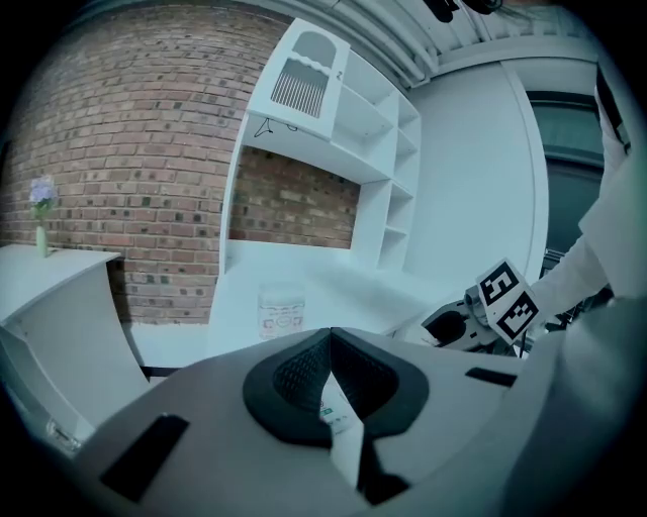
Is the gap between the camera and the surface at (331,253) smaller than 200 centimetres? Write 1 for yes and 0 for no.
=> 1
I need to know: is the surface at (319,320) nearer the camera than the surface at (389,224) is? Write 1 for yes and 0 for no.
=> 1
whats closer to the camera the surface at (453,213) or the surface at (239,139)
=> surface at (239,139)
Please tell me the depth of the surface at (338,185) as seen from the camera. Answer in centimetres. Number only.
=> 91.0
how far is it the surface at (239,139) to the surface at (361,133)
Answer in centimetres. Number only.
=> 77.8
